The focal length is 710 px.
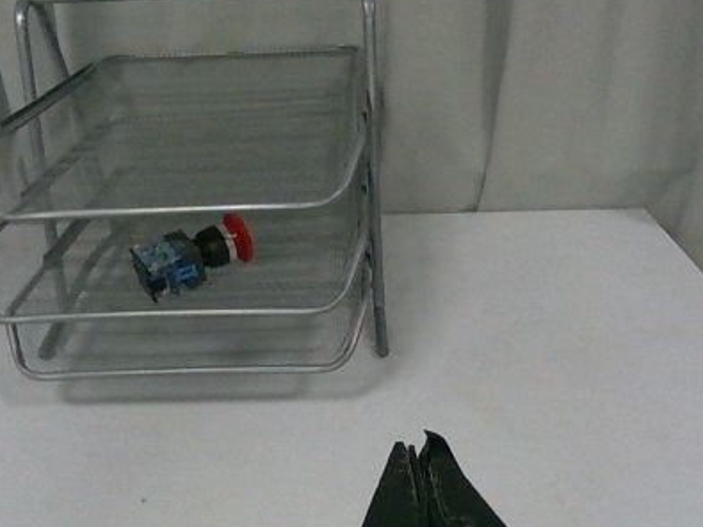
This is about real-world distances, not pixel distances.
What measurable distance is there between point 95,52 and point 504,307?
17.30 inches

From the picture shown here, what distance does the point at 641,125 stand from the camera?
2.382 feet

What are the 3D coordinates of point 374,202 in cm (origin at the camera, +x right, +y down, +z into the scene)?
(1.7, -4.6, 53.6)

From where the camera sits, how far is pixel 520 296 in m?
0.644

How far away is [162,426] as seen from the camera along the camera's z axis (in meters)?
0.494

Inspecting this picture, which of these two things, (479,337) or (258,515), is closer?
(258,515)

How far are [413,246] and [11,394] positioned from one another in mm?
399

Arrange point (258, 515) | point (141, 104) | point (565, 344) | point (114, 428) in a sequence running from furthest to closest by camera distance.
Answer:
point (141, 104), point (565, 344), point (114, 428), point (258, 515)

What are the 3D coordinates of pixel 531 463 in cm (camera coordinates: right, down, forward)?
(11.7, 13.1, 45.9)

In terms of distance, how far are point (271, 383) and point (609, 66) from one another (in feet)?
1.464

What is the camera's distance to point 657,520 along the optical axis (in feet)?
1.371

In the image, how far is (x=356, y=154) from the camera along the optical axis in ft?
1.496

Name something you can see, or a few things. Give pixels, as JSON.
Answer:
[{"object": "rack", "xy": [189, 202]}]

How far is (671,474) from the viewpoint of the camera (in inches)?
17.74

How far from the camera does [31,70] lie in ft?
2.060

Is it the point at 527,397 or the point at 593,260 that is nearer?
the point at 527,397

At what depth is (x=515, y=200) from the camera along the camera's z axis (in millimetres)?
776

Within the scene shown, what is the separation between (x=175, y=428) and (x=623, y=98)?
523mm
